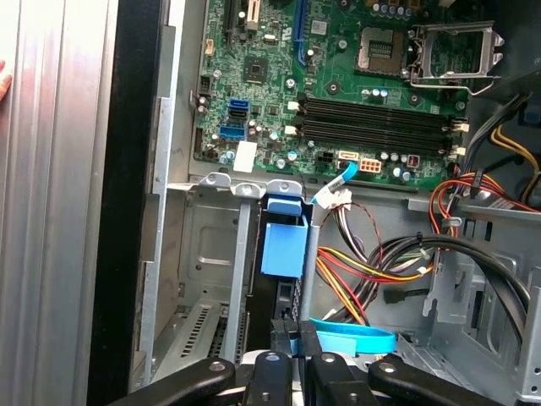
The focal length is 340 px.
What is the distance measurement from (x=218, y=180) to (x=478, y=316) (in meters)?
0.308

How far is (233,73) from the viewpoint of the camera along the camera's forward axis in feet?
0.994

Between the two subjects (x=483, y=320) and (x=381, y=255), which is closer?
(x=381, y=255)

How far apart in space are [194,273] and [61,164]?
0.556ft

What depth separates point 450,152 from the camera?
0.985ft

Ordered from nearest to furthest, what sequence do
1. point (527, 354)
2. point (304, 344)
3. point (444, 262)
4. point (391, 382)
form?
1. point (391, 382)
2. point (304, 344)
3. point (527, 354)
4. point (444, 262)

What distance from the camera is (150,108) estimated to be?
0.148 meters

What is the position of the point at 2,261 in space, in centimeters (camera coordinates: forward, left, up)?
(33.1, 26.9, -5.4)

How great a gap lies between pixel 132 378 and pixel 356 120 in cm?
26.0

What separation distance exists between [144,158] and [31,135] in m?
0.251

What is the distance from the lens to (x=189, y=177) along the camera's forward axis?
1.030ft

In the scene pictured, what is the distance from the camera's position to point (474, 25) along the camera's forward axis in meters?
0.285

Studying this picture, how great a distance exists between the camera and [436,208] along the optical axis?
31.1 cm

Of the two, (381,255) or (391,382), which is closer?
(391,382)

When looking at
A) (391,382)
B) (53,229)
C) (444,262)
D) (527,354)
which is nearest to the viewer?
(391,382)

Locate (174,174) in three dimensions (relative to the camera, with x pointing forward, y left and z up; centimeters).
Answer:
(26.3, 7.6, 2.6)

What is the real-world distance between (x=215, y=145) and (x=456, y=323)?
26.0 centimetres

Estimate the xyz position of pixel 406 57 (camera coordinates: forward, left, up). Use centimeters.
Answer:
(30.4, -12.4, 13.8)

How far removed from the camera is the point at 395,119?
0.304 m

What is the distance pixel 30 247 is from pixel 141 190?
260 mm

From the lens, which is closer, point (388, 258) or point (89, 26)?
point (388, 258)

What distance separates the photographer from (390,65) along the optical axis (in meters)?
0.304

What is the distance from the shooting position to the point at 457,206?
0.298 metres
